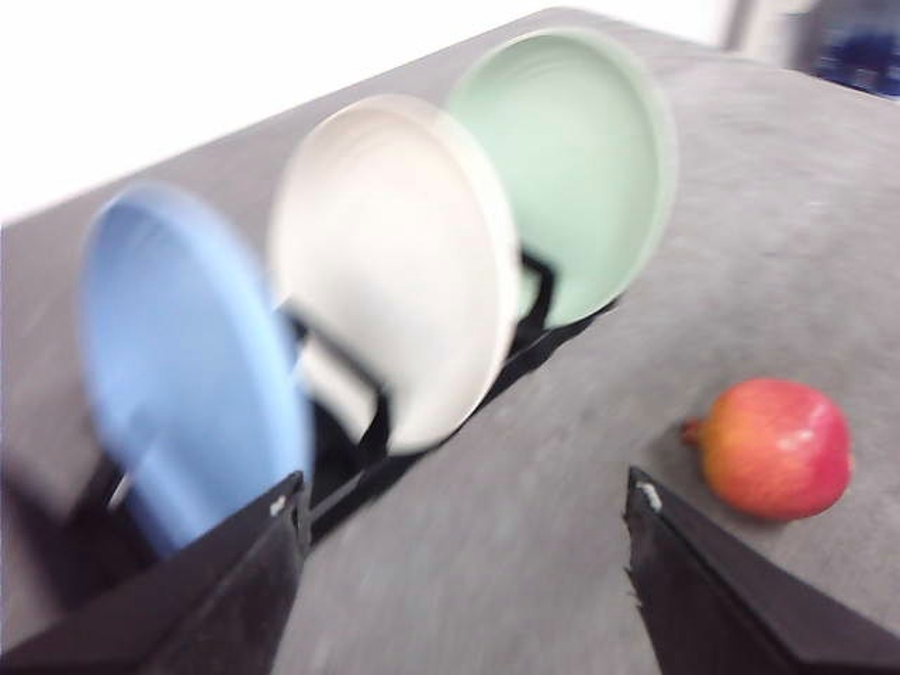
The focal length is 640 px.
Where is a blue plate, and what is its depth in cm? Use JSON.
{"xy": [201, 414], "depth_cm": 36.1}
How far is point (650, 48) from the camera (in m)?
0.911
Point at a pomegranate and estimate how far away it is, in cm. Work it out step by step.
Position in the image: (774, 436)
Opposite edges: (711, 485), (841, 413)
Apparent span = sqrt((841 - 711)^2 + (485 - 413)^2) = 149 px
Real span: about 8.2 cm
Depth = focal length * real span / apparent span = 640 * 8.2 / 149 = 35.2 cm
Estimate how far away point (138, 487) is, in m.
0.374
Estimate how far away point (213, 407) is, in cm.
35.2
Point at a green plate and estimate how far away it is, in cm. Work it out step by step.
Position in the image: (567, 116)
Opposite edges: (523, 36), (634, 275)
Apparent span = sqrt((634 - 523)^2 + (275 - 36)^2) = 264 px
Real span: about 18.7 cm
Depth = focal length * real span / apparent span = 640 * 18.7 / 264 = 45.3 cm
